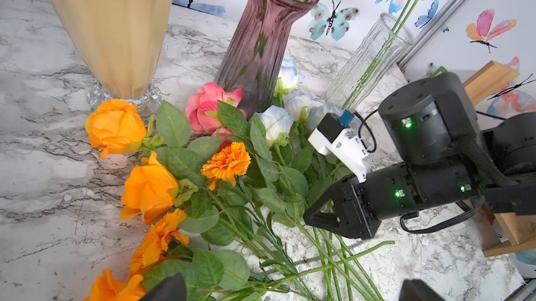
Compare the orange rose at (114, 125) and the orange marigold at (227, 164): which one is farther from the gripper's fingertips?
The orange rose.

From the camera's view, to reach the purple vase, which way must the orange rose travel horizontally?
Right.

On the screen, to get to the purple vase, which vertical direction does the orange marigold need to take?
Up.

